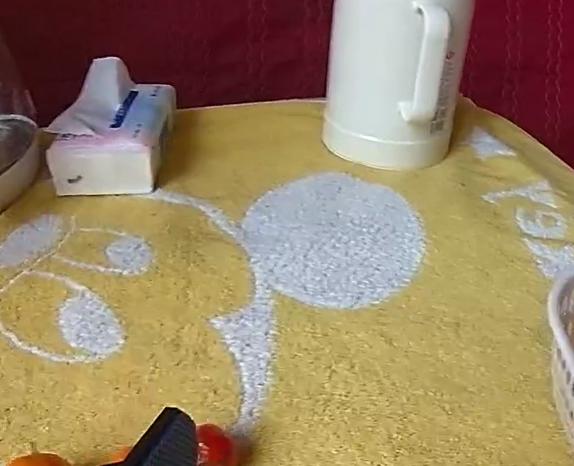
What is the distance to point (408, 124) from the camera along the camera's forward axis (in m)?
0.43

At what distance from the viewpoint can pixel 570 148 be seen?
99.1 centimetres

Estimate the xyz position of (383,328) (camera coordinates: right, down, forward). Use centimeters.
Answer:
(5.6, 5.6, 29.7)

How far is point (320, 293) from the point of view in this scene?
32.3 cm

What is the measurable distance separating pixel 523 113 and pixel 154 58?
727 mm

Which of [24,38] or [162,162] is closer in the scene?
[162,162]

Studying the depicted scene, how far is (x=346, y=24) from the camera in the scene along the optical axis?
0.41 metres

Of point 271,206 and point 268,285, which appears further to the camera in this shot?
point 271,206

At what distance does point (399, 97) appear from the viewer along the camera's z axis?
41.7 cm

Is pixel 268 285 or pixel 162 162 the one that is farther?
pixel 162 162

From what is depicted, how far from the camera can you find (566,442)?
8.76 inches

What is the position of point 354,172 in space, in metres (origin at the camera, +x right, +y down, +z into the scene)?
(0.058, -0.053, 0.447)

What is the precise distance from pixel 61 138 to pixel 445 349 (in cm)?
33.8

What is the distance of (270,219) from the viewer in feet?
1.25

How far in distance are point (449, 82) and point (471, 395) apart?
11.11 inches

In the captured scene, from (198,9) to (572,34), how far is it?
0.75 metres

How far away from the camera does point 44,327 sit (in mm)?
299

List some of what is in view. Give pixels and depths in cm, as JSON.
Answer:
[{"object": "table", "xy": [326, 379], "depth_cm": 26.9}]
